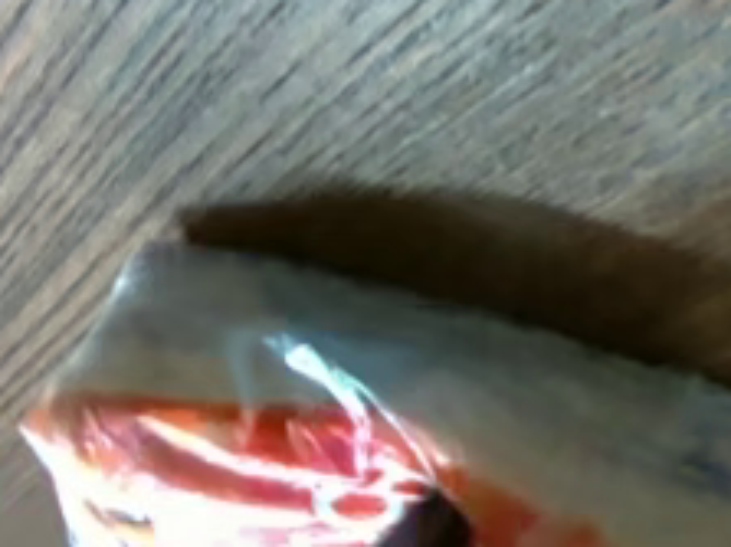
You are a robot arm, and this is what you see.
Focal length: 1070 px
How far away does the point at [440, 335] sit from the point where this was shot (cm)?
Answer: 10.0 centimeters
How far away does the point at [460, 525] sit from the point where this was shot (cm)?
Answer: 9.1 centimeters
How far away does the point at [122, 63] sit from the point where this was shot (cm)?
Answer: 10.9 centimeters
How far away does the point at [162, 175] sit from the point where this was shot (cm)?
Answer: 11.8 centimeters
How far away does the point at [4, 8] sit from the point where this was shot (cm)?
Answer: 11.2 centimeters
